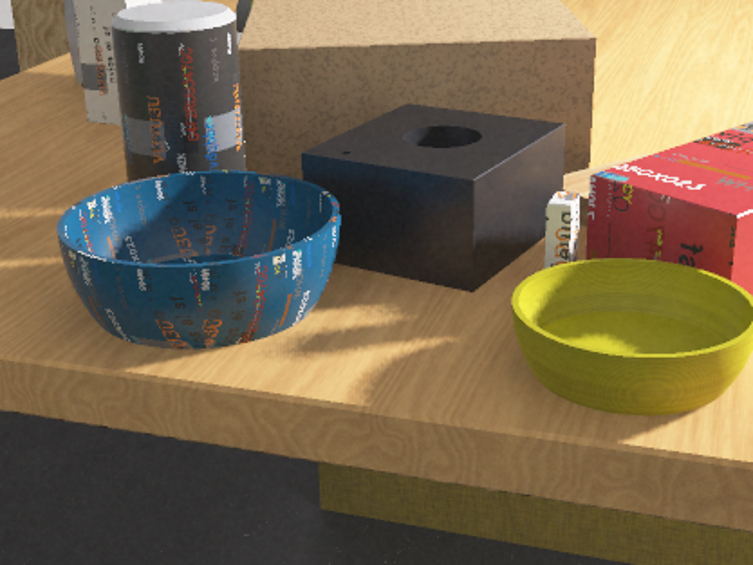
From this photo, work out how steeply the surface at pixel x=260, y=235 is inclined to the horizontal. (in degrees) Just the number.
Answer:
68
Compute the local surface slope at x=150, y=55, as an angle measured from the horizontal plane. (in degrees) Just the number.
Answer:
90
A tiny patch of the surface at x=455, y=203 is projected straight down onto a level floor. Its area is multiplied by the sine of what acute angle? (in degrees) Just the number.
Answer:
0
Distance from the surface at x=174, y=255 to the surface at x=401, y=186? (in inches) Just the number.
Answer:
5.1
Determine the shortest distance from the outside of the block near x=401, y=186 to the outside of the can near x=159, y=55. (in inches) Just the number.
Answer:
2.0
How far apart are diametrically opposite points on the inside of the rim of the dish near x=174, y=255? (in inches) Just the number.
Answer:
5.0
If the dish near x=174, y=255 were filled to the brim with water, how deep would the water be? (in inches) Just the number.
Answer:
1.7
